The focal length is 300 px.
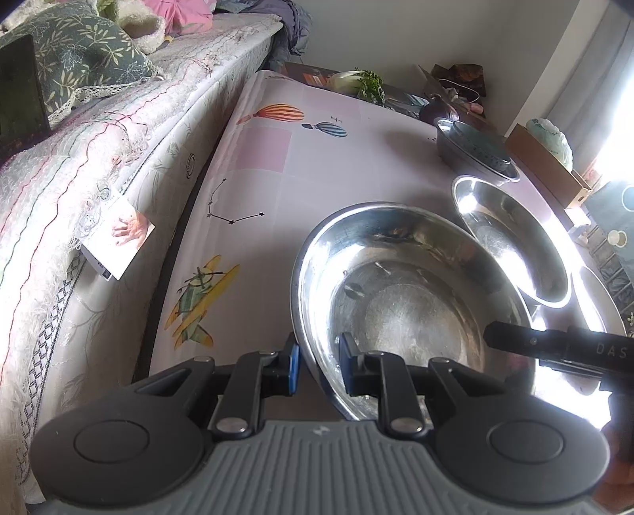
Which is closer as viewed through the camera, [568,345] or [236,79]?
[568,345]

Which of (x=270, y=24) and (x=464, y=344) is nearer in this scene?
(x=464, y=344)

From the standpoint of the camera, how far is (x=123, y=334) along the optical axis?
0.855 ft

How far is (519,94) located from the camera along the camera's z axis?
1162 mm

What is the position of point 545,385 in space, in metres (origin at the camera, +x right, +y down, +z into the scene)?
(0.223, 0.113, 0.212)

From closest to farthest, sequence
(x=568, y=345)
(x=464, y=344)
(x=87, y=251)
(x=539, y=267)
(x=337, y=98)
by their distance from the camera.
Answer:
1. (x=568, y=345)
2. (x=87, y=251)
3. (x=464, y=344)
4. (x=539, y=267)
5. (x=337, y=98)

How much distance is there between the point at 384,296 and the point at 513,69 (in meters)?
1.887

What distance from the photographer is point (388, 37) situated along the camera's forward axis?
54.46 inches

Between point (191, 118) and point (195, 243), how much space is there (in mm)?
291

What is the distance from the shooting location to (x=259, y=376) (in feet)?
0.281

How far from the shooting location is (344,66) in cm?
155.5

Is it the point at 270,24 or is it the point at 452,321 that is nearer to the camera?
the point at 452,321

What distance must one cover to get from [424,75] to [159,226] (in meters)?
1.959

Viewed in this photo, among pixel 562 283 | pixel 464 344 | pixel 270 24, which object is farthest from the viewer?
pixel 270 24

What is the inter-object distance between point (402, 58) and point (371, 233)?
6.299 ft

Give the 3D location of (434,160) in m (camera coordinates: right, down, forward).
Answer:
(0.177, -0.171, 0.413)

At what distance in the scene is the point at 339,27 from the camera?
1344mm

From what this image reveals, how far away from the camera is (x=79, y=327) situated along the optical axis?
173 mm

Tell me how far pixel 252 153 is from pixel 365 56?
1.750 m

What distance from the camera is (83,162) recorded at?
137 mm

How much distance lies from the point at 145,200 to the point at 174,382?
0.277 meters

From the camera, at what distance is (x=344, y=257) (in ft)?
0.658

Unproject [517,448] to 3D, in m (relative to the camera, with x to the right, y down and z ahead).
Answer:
(0.043, 0.039, 0.045)
